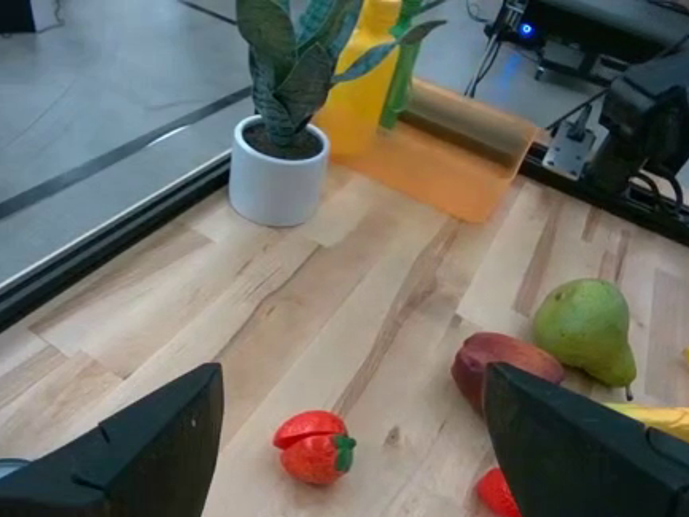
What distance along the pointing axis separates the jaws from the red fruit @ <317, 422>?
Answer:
Something like 7.1 in.
